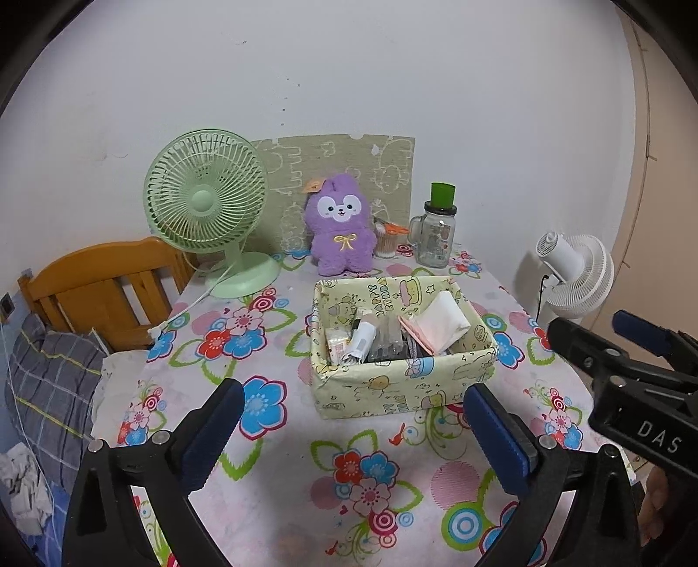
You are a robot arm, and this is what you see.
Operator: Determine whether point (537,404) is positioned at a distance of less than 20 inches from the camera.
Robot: yes
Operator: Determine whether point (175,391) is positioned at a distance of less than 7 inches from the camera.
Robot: no
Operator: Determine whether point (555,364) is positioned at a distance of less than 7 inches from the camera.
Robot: no
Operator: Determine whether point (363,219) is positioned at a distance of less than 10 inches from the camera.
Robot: no
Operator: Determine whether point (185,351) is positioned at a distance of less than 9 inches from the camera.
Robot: no
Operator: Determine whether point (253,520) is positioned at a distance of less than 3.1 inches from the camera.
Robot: no
